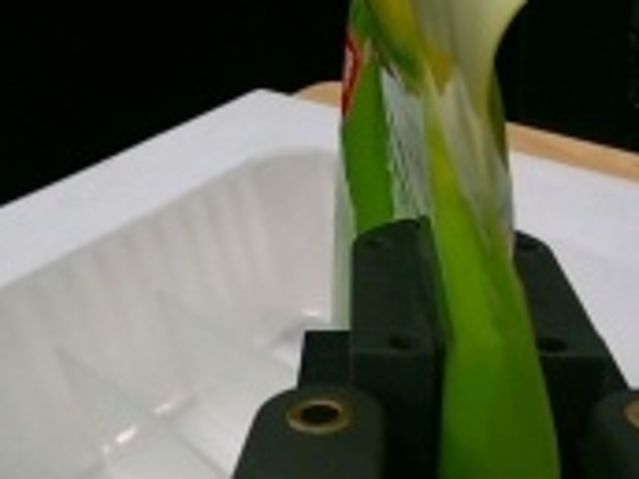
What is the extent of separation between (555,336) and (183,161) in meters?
0.55

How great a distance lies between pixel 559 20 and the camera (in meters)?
1.48

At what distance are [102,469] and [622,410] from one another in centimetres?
31.5

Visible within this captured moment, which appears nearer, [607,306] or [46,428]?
[46,428]

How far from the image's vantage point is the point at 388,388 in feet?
0.26

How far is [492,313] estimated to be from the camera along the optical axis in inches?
2.73

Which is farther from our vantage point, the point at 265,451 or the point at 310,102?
the point at 310,102

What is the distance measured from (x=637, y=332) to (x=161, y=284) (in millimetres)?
217

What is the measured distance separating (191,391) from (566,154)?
0.32 meters

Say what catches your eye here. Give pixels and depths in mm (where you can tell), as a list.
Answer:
- green film (481, 354)
- tray (50, 373): 329 mm

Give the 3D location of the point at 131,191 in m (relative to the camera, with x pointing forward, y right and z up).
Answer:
(0.583, -0.131, 0.034)

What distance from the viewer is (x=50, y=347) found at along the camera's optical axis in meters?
0.33

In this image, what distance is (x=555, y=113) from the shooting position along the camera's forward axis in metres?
1.58

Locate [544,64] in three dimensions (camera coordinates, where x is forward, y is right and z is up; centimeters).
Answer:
(152.1, 43.0, 33.3)

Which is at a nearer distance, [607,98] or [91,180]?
[91,180]

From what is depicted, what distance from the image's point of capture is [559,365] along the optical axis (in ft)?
0.25

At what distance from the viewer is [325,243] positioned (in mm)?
393

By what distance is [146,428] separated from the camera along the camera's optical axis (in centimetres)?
29.6
